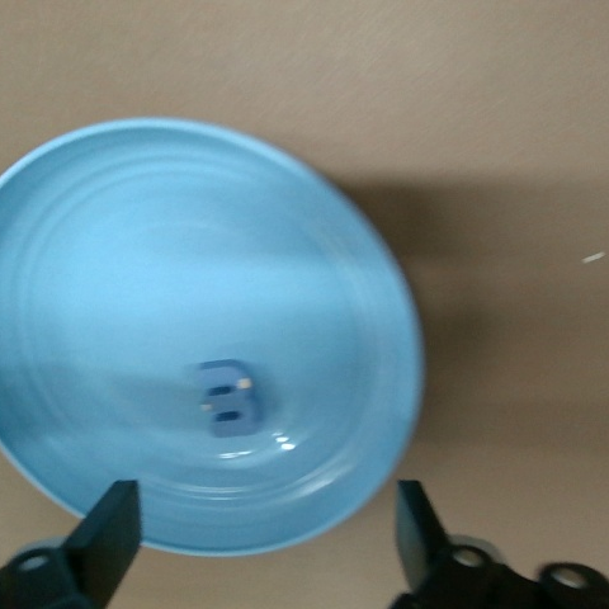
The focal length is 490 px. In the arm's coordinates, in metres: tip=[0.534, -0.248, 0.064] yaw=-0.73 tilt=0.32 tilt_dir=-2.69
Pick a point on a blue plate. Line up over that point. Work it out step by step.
Blue plate: at (182, 317)
Going straight down, the gripper lands at: (293, 395)
Error right in the image ~ -0.049 m
Error up in the image ~ 0.035 m
Image right, in the arm's axes = (cos(yaw), sin(yaw)) = (cos(-0.73), sin(-0.73)) = (0.745, -0.667)
Image up, in the arm's axes = (-sin(yaw), cos(yaw)) = (0.667, 0.745)
Move = error right * image right + error up * image up = -0.049 * (0.745, -0.667) + 0.035 * (0.667, 0.745) = (-0.013, 0.059) m
New position = tip + move = (0.534, -0.248) + (-0.013, 0.059) = (0.521, -0.189) m
Length of the move = sqrt((-0.013)**2 + 0.059**2) = 0.060 m
Already lined up (within 0.02 m)? 0.060 >= 0.02, so no
